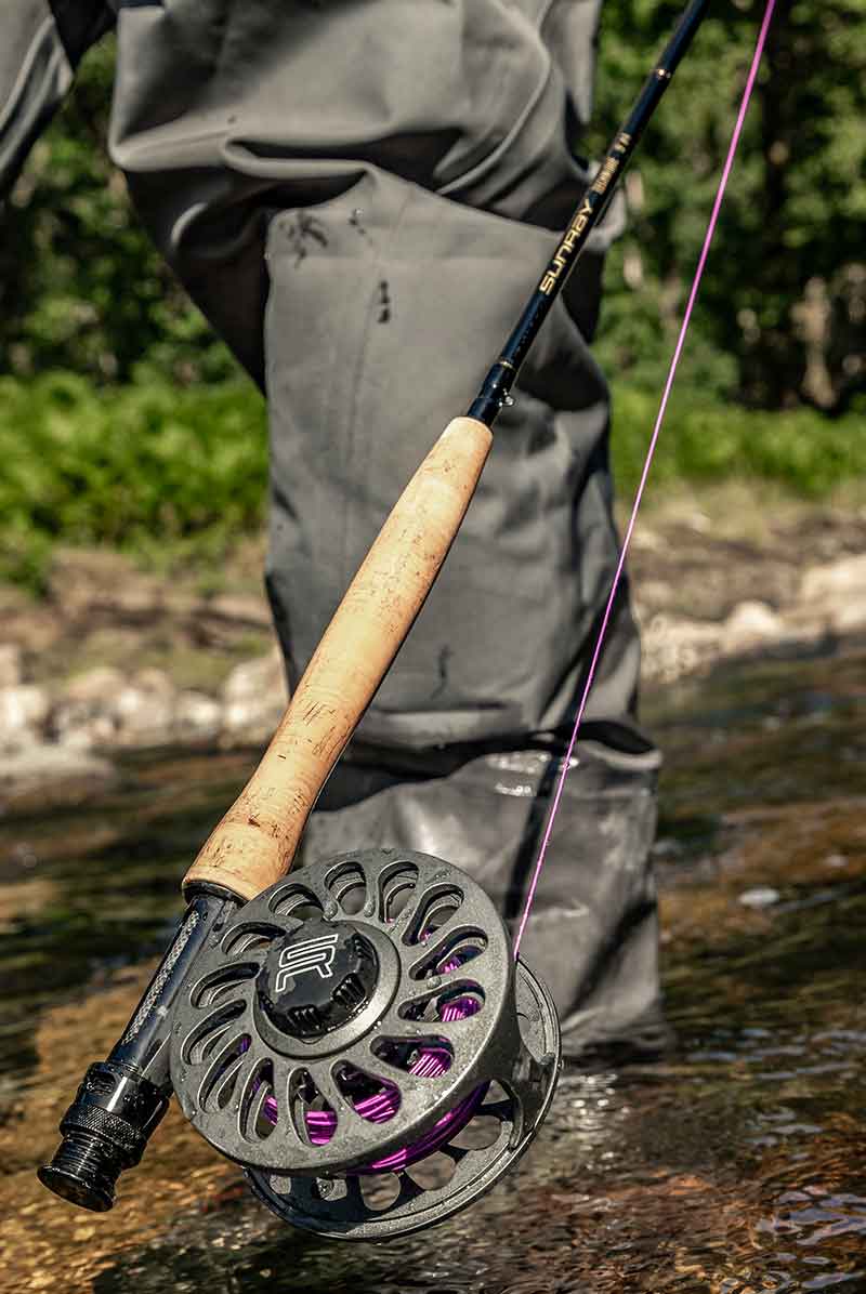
Looking at the reel spool @ (x=365, y=1043), how wide is it? Reply in plain English.
=> 10.3 cm or so.
Looking at this picture, how long is the cork rod handle? Reply in plain English.
=> Around 16.5 cm, longest side.
Estimate how far from the lens the cork rod handle is. Reply in plain English.
=> 82.2 cm.
In this image, is the reel drag knob @ (x=317, y=978) narrower than 6.2 cm? Answer yes or no.
=> Yes
